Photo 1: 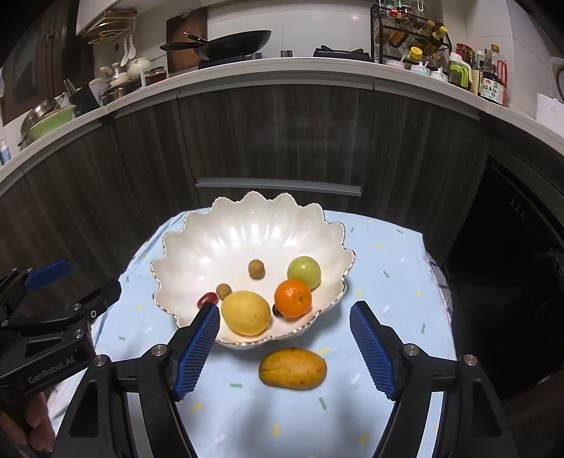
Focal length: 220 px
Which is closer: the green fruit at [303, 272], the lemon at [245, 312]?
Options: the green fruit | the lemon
the lemon

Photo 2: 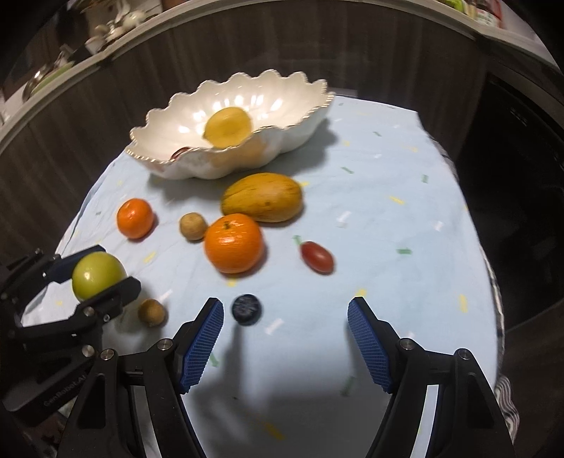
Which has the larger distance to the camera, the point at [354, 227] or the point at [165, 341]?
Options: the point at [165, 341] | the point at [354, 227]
the point at [354, 227]

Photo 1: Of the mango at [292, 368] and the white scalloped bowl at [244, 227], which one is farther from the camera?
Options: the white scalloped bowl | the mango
the white scalloped bowl

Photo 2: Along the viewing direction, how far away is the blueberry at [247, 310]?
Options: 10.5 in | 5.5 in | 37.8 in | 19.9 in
5.5 in

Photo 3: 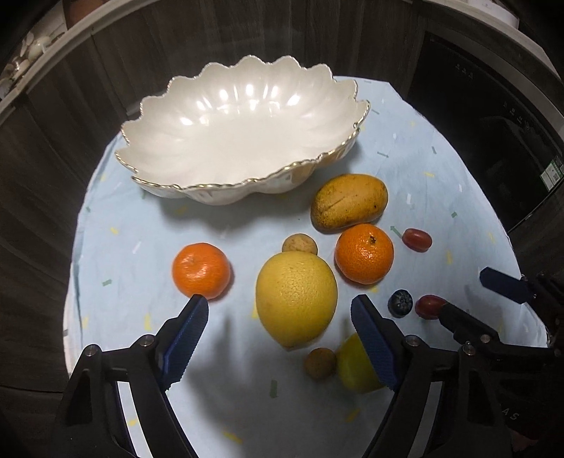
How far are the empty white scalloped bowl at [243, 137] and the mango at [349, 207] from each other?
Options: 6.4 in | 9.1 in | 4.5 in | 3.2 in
6.4 in

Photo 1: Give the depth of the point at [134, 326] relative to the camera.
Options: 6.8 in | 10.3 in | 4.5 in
10.3 in

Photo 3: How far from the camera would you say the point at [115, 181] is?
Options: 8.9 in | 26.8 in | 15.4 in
8.9 in

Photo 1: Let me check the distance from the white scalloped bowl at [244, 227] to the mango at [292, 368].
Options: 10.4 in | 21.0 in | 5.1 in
10.4 in

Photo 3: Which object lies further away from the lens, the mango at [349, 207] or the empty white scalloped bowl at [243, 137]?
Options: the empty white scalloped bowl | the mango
the empty white scalloped bowl

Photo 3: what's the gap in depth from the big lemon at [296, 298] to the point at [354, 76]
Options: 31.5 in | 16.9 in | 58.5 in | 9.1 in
16.9 in

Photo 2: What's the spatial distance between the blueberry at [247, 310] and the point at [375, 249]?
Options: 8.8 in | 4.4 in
4.4 in

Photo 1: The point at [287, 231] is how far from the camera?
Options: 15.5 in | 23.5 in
15.5 in

